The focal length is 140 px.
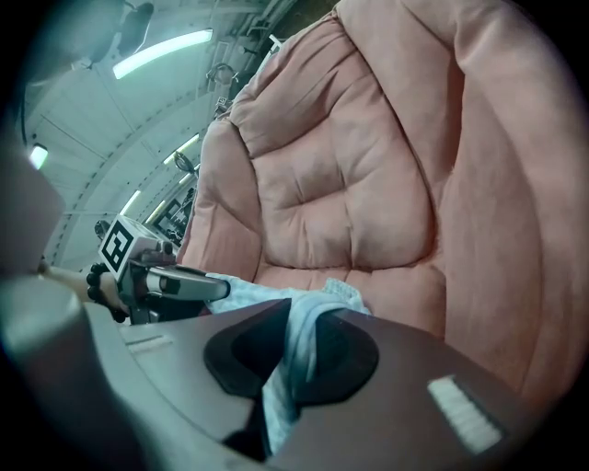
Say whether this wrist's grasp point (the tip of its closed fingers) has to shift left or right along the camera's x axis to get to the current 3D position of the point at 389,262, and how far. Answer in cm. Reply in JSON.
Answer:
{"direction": "right", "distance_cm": 14.7}

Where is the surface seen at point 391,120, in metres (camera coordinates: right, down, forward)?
(0.140, -0.162, 0.148)

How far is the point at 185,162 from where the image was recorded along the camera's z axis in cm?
94.7

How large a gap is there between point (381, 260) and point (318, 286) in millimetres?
126

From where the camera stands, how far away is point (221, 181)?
1.159ft

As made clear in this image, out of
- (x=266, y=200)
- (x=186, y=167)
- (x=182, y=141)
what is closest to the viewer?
(x=266, y=200)

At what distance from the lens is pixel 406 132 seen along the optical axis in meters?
0.132

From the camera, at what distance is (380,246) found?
196 millimetres

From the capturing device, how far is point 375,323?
0.062 metres

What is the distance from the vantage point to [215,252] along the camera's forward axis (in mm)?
291

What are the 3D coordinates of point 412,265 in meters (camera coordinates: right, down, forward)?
(0.161, 0.049, 0.156)

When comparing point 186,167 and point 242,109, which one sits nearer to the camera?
point 242,109

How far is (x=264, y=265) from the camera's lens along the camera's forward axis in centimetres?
35.6

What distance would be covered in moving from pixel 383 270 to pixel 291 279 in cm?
19.1

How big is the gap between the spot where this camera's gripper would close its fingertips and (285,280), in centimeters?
21.2

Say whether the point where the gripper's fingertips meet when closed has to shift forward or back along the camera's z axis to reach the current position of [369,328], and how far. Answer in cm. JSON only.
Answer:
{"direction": "back", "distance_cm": 4.9}

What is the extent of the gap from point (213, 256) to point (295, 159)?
0.291 meters

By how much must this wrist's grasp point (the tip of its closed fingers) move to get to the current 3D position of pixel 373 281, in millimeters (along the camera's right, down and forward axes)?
(128, 29, 89)

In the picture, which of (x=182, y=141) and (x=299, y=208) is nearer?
(x=299, y=208)

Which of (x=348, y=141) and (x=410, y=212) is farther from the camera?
(x=348, y=141)

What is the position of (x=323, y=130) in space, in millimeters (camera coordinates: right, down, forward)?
(57, -206, 248)

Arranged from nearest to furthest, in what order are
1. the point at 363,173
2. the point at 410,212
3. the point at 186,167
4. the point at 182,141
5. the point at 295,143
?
the point at 410,212, the point at 363,173, the point at 295,143, the point at 186,167, the point at 182,141

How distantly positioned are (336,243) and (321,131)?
234 mm

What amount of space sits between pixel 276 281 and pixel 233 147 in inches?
15.67

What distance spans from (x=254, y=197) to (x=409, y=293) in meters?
0.388

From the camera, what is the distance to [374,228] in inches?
7.99

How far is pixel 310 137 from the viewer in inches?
10.70
